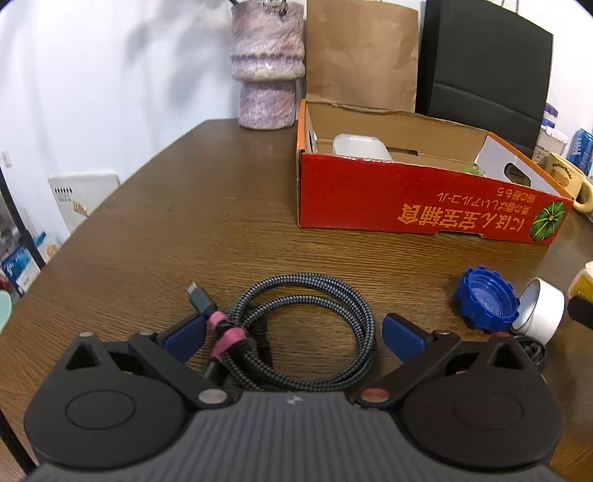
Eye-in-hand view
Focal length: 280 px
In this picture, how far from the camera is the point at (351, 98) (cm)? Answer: 43.5
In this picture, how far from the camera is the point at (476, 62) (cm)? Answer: 30.9
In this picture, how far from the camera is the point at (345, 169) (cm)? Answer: 19.7
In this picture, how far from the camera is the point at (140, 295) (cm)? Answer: 17.8
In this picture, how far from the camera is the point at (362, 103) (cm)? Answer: 43.3
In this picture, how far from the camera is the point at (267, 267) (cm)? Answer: 20.4
